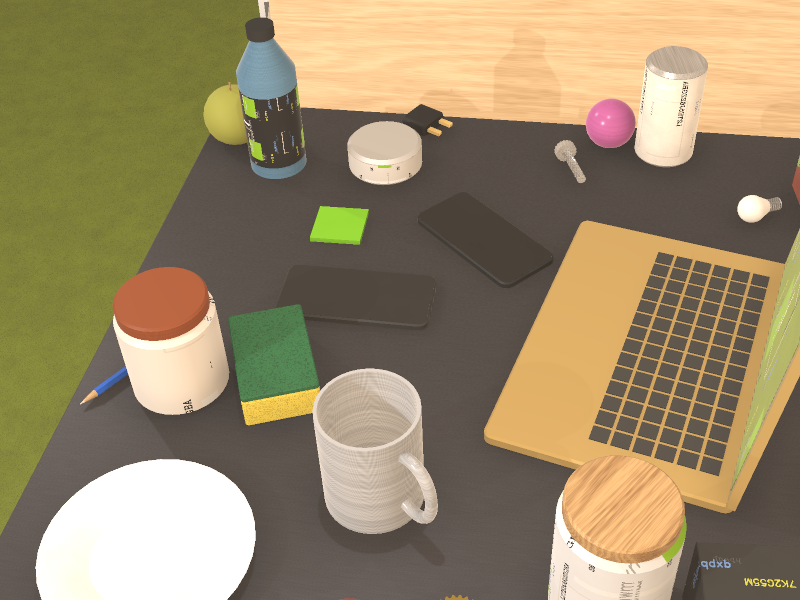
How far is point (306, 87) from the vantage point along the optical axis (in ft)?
5.361

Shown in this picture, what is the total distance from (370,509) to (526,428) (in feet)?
0.546

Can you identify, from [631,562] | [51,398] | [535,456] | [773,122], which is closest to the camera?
[631,562]

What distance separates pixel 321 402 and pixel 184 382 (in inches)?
6.32

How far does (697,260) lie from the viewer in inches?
42.96

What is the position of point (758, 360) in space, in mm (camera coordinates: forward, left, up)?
(988, -329, -55)

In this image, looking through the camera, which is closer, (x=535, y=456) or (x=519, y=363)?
(x=535, y=456)

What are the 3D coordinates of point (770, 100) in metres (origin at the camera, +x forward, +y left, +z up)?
(1.516, -0.522, 0.281)

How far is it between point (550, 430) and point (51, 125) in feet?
8.001

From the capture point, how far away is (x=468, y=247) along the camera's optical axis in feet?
3.694

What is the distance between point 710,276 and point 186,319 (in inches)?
20.36

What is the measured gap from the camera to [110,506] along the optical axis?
900 millimetres

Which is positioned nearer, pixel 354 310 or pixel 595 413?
pixel 595 413

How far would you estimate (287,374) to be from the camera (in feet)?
3.158

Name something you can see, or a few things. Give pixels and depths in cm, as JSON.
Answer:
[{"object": "bulb", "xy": [757, 207], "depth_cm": 112.9}, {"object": "plate", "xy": [149, 536], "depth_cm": 88.2}]

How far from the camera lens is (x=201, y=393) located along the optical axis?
96.9 cm

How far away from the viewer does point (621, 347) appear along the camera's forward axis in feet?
3.302

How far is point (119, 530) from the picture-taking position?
34.96 inches
